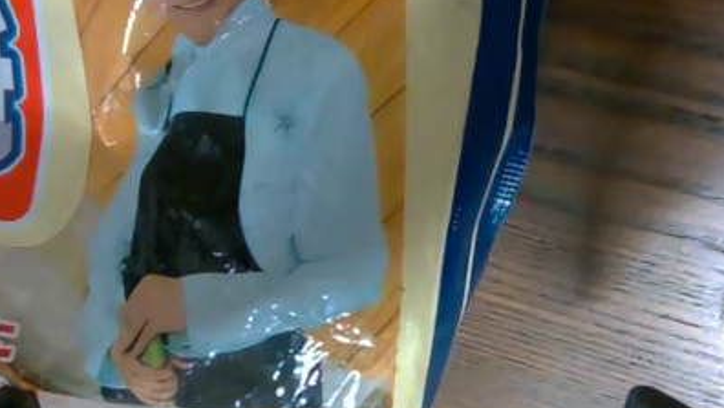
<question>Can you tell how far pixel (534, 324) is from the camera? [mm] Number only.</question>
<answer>117</answer>
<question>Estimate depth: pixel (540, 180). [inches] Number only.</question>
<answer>3.9</answer>
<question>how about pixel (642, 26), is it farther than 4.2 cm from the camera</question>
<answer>Yep</answer>
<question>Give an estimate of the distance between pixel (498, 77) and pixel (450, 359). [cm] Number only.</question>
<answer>7.5</answer>
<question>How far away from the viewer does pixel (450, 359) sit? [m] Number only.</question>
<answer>0.130</answer>
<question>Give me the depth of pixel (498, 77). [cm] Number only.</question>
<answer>7.3</answer>
